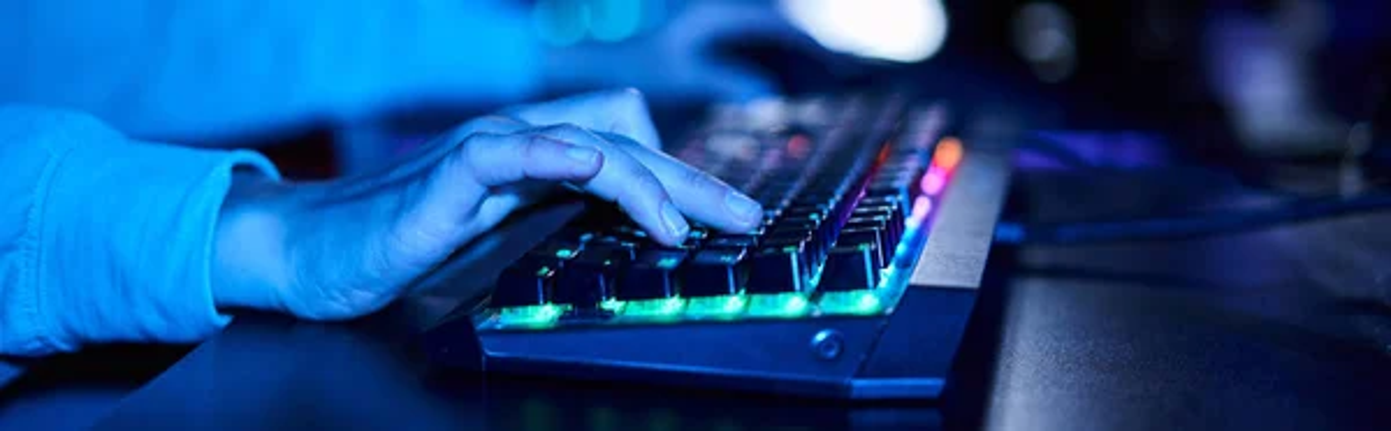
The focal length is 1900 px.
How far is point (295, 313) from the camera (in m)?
0.671
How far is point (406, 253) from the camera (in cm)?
64.3
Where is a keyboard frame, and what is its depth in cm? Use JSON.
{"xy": [787, 346], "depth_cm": 55.8}
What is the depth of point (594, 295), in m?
0.586
